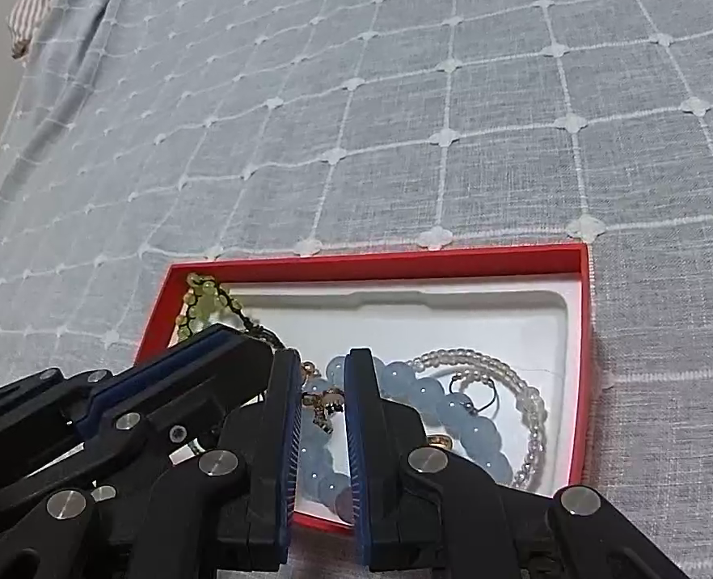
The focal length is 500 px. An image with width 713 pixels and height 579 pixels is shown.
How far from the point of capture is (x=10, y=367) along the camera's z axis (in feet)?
1.184

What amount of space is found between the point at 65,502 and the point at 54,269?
16.82 inches

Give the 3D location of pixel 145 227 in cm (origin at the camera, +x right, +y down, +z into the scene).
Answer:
(-16.8, -4.7, 36.8)

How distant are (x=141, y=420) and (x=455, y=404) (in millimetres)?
92

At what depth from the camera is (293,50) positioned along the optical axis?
1.380 ft

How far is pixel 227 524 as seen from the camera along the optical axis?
70 millimetres

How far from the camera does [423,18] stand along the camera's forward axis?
359 mm

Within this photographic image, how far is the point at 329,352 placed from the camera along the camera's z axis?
7.39 inches

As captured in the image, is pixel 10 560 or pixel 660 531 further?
pixel 660 531

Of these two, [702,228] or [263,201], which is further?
[263,201]

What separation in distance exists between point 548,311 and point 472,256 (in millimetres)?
31

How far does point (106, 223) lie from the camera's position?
1.335ft

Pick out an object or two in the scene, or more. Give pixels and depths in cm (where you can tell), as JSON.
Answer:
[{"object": "clear bead bracelet", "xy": [510, 380]}, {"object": "small gold earring", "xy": [326, 406], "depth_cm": 16.4}, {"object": "pale blue bead bracelet", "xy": [445, 408]}]

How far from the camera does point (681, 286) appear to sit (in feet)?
0.565

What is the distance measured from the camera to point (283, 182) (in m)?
0.315

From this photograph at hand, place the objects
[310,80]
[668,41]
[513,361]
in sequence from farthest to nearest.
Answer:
[310,80]
[668,41]
[513,361]

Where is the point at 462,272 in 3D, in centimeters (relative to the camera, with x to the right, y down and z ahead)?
(3.6, -0.5, 16.5)

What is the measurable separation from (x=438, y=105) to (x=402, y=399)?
0.204 meters
